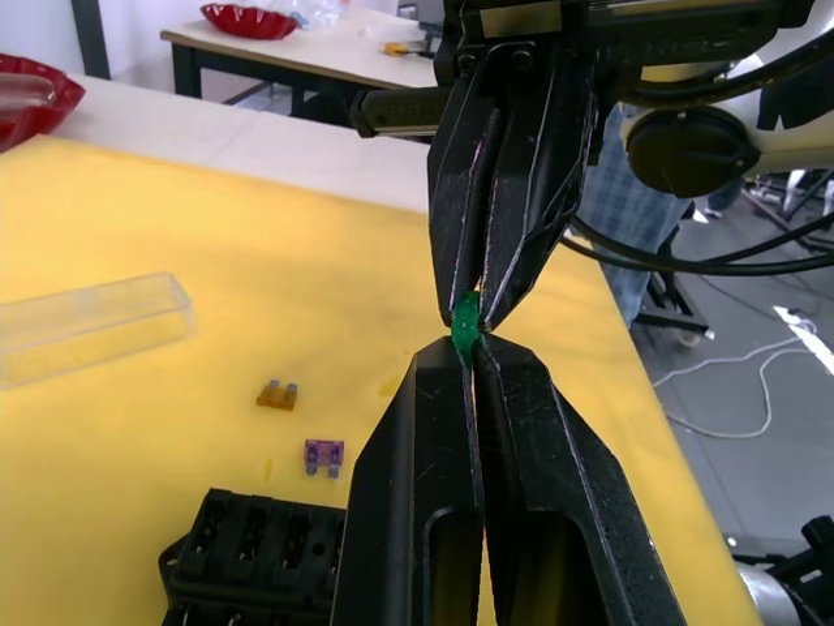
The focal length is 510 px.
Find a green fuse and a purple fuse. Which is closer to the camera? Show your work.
Green fuse: at (464, 313), depth: about 9.3 cm
Purple fuse: at (319, 450), depth: about 25.0 cm
Depths: 9.3 < 25.0
Closer to the camera: green fuse
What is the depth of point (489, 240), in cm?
9.5
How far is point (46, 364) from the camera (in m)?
0.27
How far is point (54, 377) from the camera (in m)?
0.27
